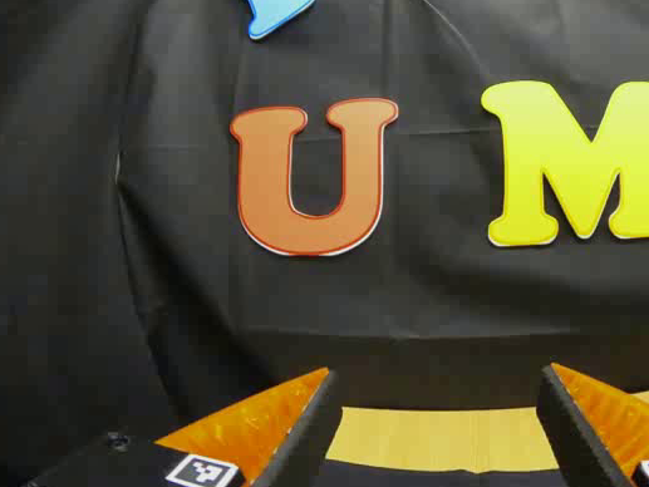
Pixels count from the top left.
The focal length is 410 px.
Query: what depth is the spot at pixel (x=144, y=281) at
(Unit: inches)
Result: 33.1 in
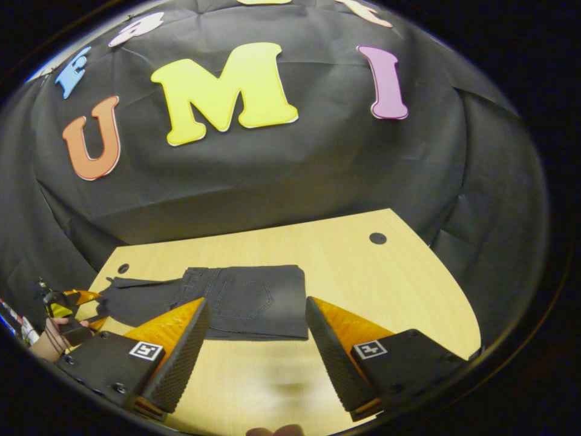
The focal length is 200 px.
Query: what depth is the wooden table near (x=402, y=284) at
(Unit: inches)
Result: 15.6 in
